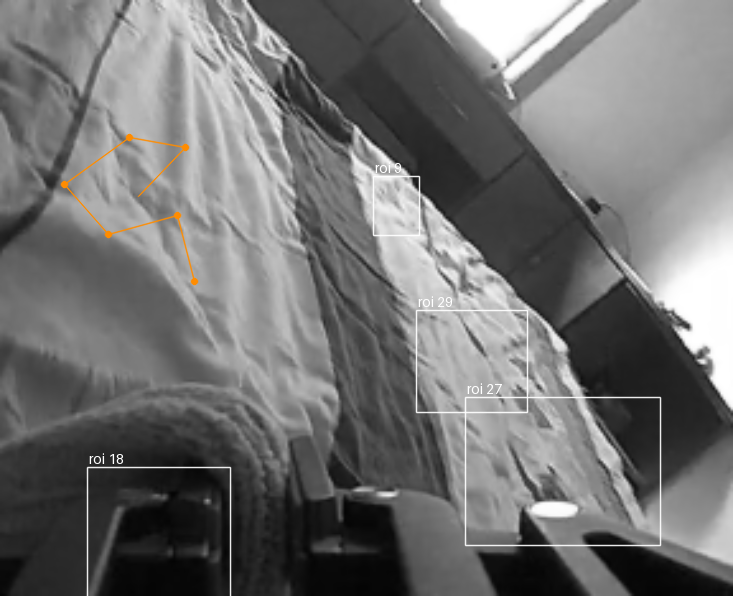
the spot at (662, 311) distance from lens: 8 feet
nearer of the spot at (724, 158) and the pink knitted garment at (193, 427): the pink knitted garment at (193, 427)
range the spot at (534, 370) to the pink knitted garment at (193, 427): 4 feet
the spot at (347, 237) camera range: 3 feet
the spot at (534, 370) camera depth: 5 feet
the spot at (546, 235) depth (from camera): 9 feet
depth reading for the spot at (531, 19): 10 feet
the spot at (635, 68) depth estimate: 10 feet
